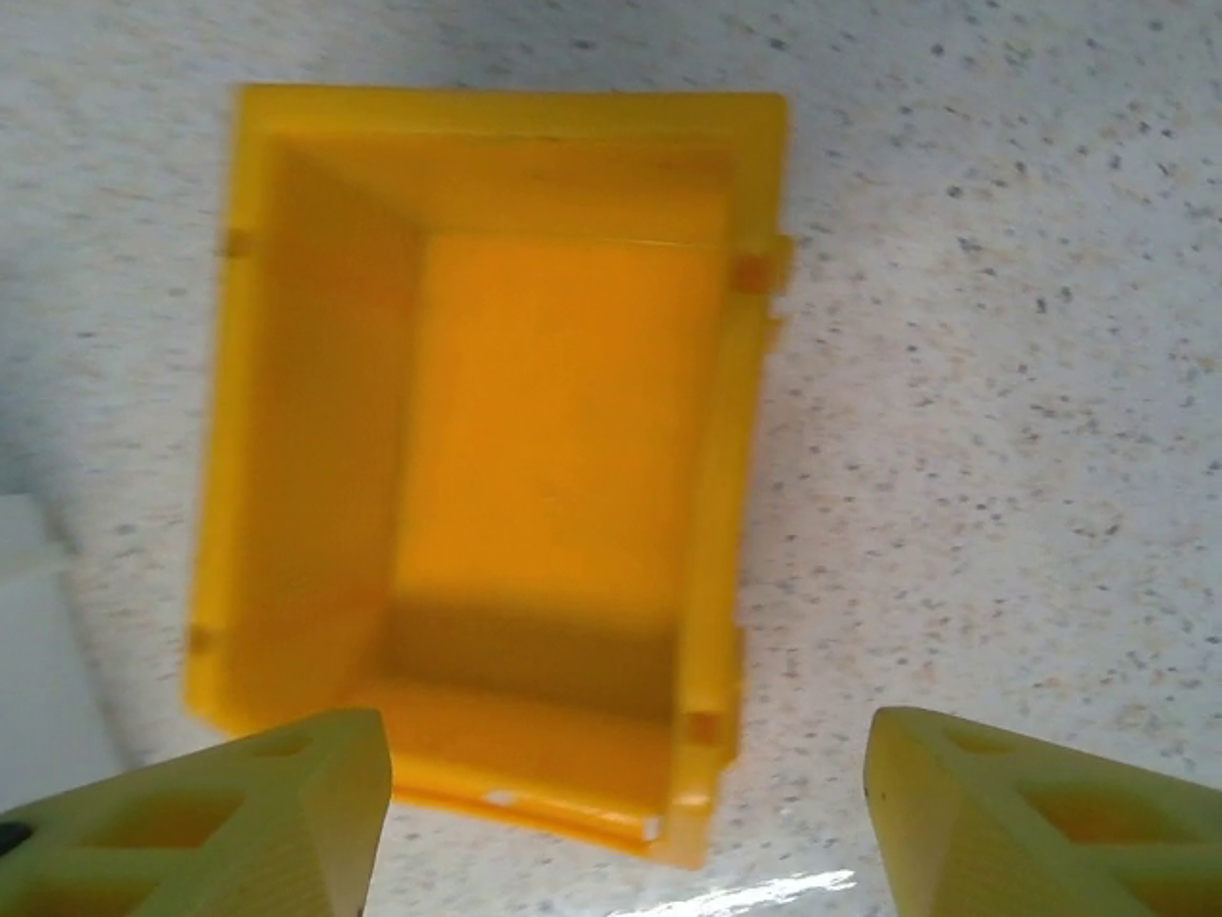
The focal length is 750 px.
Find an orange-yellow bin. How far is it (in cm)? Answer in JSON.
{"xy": [499, 440], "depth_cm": 23.1}
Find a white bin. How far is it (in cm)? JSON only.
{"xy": [29, 652], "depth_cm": 26.8}
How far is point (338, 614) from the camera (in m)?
0.210
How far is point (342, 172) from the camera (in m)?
0.180
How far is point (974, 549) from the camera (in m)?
0.209
